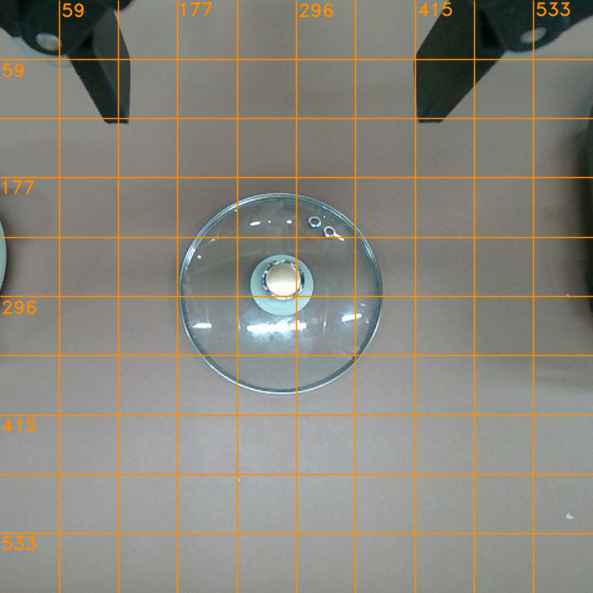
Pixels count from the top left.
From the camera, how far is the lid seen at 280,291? approximately 20.4 inches
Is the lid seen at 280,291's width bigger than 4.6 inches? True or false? true
